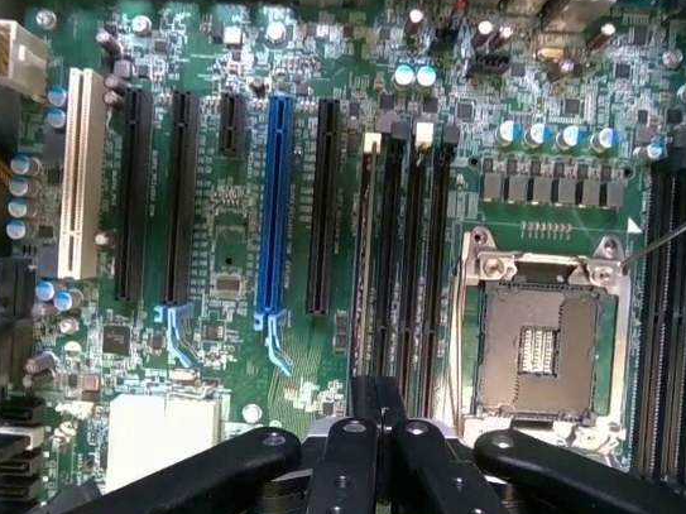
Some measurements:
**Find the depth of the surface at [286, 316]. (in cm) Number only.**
21.5

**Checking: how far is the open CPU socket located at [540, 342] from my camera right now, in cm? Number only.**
21.4

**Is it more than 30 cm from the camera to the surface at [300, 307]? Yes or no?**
No.

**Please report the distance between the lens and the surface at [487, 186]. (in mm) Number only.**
209

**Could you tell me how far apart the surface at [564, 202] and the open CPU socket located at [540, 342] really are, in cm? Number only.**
6.0

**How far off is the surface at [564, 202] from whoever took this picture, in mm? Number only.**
209

